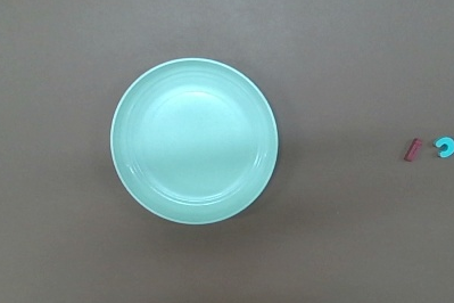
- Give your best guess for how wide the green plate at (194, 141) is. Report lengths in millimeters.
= 199
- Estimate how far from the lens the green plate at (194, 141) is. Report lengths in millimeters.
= 540
